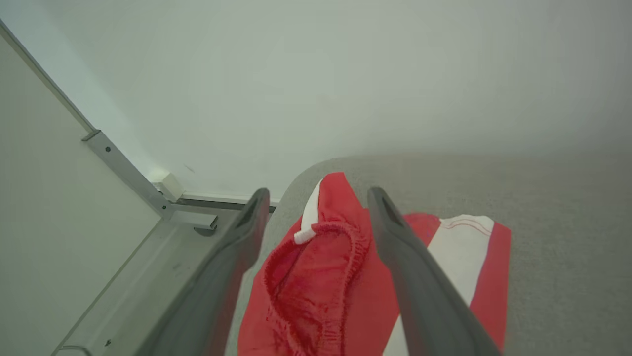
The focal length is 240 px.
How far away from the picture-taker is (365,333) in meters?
0.152

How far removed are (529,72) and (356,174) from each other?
0.890 ft

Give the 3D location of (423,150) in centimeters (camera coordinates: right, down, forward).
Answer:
(18.9, -6.6, 42.1)

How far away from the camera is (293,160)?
0.517 metres

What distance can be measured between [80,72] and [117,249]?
0.436 metres

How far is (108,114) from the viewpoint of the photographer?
57.4 cm

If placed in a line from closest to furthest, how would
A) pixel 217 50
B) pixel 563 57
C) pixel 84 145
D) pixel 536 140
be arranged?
pixel 563 57 → pixel 536 140 → pixel 217 50 → pixel 84 145

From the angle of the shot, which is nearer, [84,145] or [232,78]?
[232,78]

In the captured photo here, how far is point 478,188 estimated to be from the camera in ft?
0.855

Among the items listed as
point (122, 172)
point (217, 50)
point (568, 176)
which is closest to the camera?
point (568, 176)

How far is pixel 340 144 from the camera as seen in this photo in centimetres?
45.9

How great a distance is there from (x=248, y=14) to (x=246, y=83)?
109 mm

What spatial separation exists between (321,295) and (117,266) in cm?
69.8

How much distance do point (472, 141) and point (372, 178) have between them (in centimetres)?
20.7

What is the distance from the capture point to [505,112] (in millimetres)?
347

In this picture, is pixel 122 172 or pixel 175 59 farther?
pixel 122 172

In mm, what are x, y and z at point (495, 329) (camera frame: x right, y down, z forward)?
(117, 95, 151)

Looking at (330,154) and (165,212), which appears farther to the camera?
(165,212)

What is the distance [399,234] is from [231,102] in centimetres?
46.7

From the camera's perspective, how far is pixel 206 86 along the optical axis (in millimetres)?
456

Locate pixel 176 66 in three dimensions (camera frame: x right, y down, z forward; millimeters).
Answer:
(-272, -231, 445)

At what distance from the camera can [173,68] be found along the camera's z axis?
44.9cm

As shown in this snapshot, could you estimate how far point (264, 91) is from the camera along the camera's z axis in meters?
0.431
